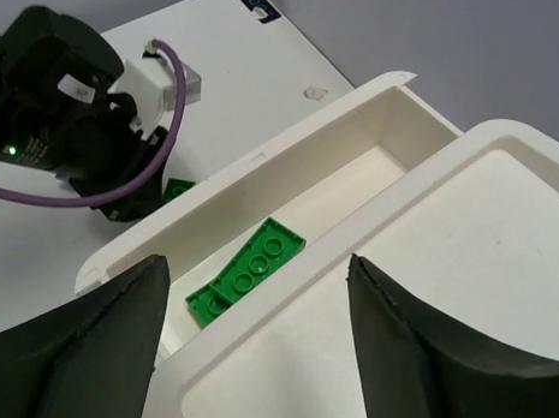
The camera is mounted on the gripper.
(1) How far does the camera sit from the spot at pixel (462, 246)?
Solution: 10.1 in.
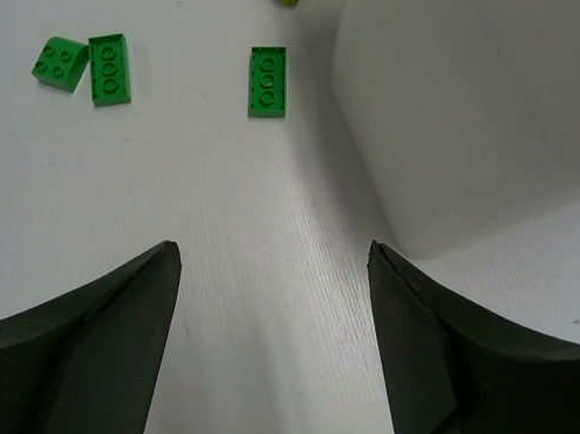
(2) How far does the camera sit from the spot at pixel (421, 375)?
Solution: 3.8 in.
